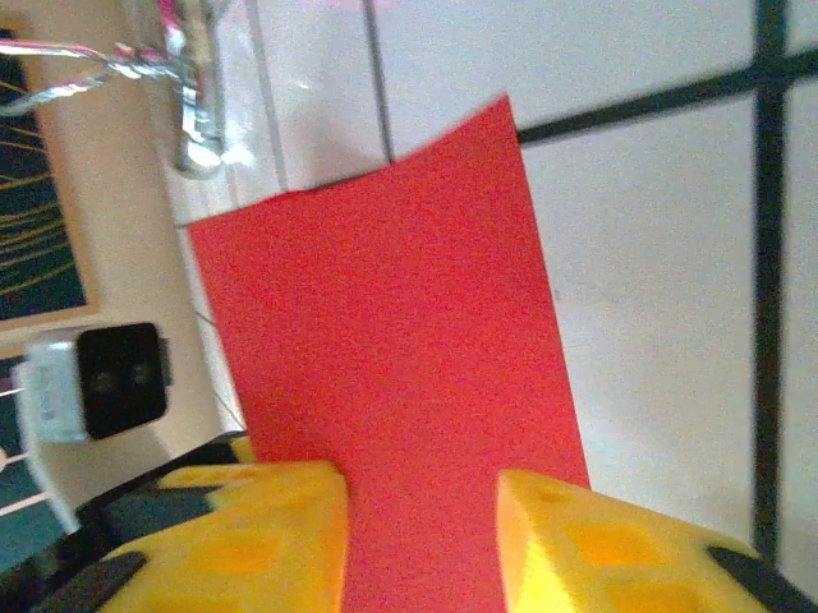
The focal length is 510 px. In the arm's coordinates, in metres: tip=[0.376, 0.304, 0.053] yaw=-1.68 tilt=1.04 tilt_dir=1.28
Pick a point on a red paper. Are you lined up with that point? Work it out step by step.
Red paper: at (413, 258)
Going straight down, the gripper lands at: (566, 437)
Error right in the image ≈ -0.054 m
Error up in the image ≈ 0.032 m
Image right, in the arm's axes = (cos(yaw), sin(yaw)) = (cos(-1.68), sin(-1.68)) = (-0.109, -0.994)
Image up, in the arm's axes = (-sin(yaw), cos(yaw)) = (0.994, -0.109)
Move = error right × image right + error up × image up = -0.054 × (-0.109, -0.994) + 0.032 × (0.994, -0.109) = (0.038, 0.050) m
New position = tip + move = (0.376, 0.304) + (0.038, 0.050) = (0.414, 0.354) m
Distance to move = √(0.038² + 0.050²) = 0.063 m
Lined up (within 0.02 m)? 0.063 ≥ 0.02, so no
